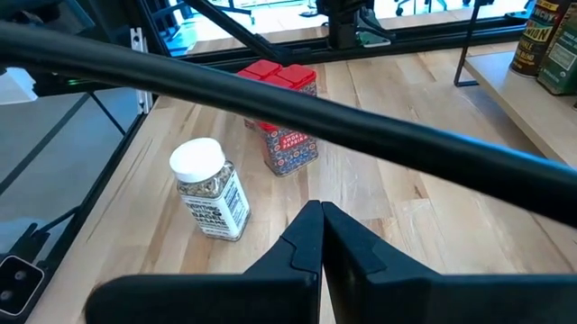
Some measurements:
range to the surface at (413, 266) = 6.1 centimetres
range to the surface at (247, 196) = 35.3 centimetres
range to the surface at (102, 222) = 35.3 centimetres
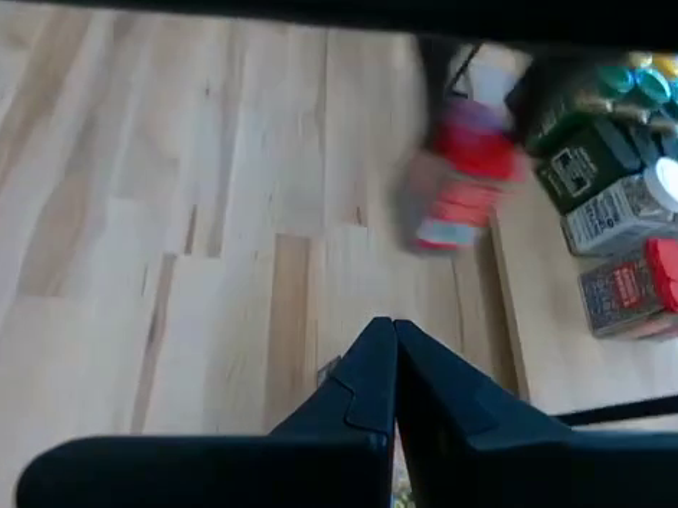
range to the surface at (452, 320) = 43.1 centimetres
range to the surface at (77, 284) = 33.8 centimetres
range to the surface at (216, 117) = 44.3 centimetres
